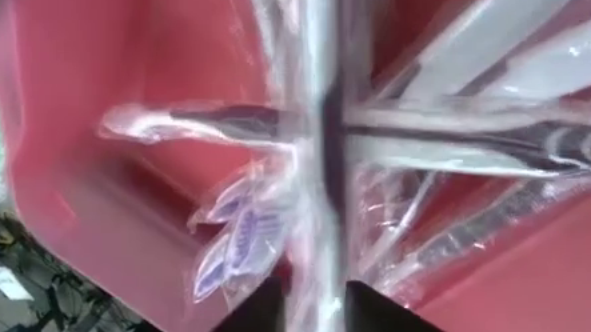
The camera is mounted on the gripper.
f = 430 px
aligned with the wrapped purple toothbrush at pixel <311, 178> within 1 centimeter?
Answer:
No.
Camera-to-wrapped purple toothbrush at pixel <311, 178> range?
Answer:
Maybe 12.1 centimeters.
